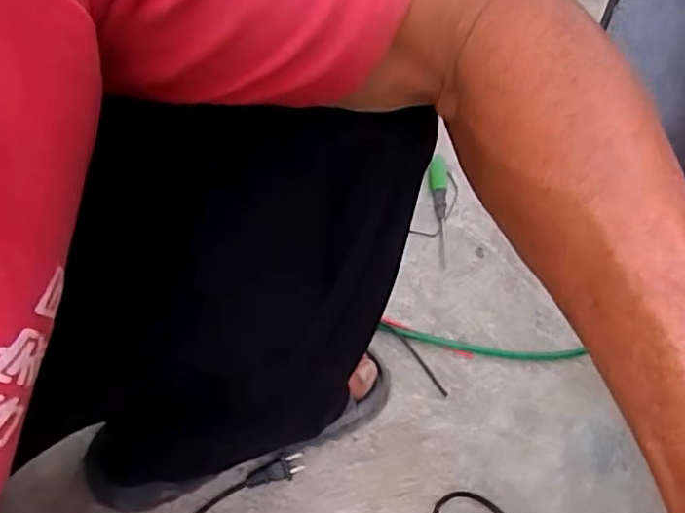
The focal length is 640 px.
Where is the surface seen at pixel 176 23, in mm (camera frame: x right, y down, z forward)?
(-49, -71, 206)

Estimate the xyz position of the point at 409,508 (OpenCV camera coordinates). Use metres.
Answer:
(0.070, 0.251, 0.629)

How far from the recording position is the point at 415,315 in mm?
761

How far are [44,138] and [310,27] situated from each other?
0.087 meters

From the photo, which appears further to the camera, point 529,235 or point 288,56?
point 529,235

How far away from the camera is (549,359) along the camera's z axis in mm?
736

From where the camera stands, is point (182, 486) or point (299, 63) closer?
point (299, 63)

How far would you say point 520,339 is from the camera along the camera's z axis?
74.4 cm

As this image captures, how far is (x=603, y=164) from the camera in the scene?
0.224m

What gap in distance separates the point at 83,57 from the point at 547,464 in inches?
24.90

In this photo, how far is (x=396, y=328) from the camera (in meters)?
0.741

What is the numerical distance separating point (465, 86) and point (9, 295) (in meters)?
0.173

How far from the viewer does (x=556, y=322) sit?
76.4 centimetres

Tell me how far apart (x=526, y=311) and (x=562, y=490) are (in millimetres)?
217

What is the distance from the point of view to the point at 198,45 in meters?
0.212

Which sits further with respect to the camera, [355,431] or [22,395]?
[355,431]

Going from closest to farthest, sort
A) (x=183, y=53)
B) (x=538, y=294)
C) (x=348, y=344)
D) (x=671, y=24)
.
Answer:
(x=183, y=53), (x=348, y=344), (x=671, y=24), (x=538, y=294)

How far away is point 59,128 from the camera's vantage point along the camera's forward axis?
192mm

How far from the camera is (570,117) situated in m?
0.228

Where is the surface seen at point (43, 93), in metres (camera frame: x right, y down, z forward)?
(-0.077, -0.043, 0.184)

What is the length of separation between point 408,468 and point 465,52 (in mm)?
503

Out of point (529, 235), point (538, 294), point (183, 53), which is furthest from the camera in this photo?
point (538, 294)

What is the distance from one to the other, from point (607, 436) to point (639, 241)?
22.71 inches
